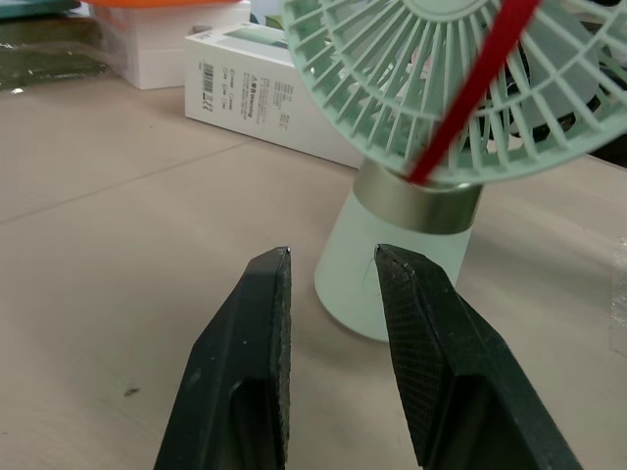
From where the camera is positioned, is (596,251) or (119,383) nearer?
(119,383)

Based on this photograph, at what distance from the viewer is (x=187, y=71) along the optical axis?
15.77 inches

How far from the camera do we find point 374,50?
5.45 inches

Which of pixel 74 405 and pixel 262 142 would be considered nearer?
pixel 74 405

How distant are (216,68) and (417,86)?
311mm

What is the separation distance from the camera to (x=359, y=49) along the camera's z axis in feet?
0.465

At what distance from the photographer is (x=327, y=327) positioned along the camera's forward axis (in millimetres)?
223

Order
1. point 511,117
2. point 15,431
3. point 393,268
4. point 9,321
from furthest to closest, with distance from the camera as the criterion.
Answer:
point 9,321, point 15,431, point 511,117, point 393,268

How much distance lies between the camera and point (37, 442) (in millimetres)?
149

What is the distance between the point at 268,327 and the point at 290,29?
112 mm

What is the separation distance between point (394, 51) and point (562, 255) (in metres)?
0.305

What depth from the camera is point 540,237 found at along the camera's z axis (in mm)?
369

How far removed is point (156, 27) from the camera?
0.432 metres

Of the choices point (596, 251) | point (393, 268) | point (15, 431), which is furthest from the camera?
point (596, 251)

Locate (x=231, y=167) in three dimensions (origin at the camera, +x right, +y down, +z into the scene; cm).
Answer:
(-7.7, -6.2, 36.2)

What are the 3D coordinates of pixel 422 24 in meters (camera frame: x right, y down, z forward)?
(0.037, -0.071, 0.130)

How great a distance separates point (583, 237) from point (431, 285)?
1.324 ft

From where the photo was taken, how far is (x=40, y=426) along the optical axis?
153 mm

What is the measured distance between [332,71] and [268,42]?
13.02 inches

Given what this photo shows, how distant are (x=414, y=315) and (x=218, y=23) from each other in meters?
0.524

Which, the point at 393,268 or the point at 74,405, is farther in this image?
the point at 74,405

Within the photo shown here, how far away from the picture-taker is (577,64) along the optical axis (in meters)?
0.101

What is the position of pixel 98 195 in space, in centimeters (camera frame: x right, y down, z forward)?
(-16.2, -2.9, 28.7)
